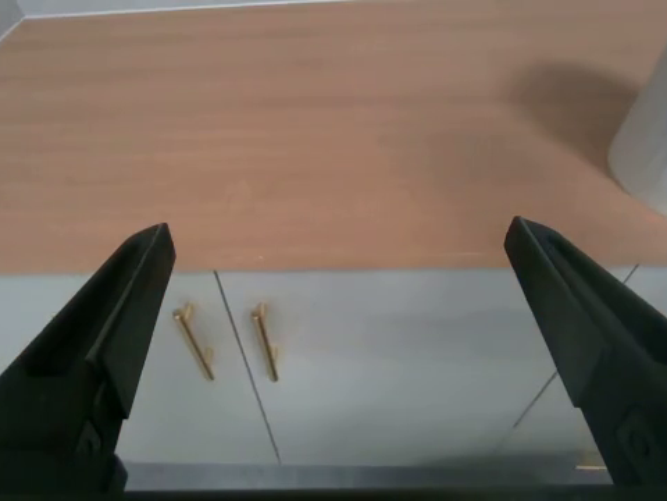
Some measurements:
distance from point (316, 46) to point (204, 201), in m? 0.344 meters
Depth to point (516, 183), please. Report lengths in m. 0.441 meters
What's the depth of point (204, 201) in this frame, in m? 0.416 meters
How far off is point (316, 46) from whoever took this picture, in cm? 63.9 centimeters
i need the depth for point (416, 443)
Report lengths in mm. 857 millimeters
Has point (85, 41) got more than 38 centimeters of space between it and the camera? Yep
